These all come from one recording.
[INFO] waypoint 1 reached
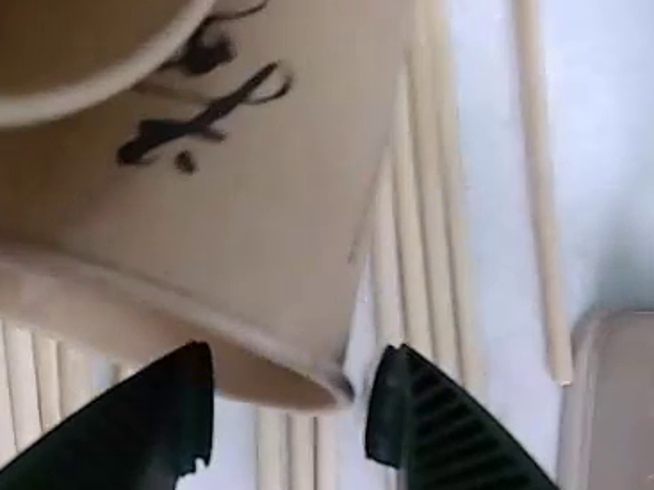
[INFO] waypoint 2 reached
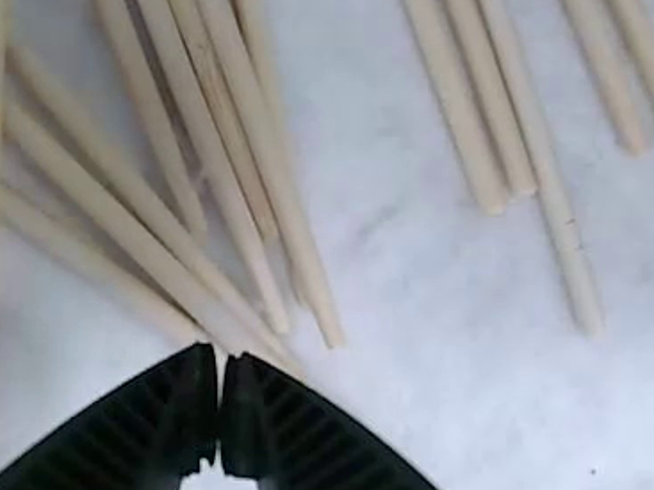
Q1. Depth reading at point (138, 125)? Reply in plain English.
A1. About 6.4 inches.

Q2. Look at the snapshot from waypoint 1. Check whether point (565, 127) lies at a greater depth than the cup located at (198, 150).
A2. yep

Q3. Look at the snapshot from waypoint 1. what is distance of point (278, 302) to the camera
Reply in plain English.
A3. That's 4.3 inches.

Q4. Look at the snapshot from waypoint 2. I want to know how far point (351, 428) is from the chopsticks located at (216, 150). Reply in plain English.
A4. Estimated: 2.9 inches.

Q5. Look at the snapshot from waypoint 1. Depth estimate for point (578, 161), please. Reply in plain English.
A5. I'd estimate 8.8 inches.

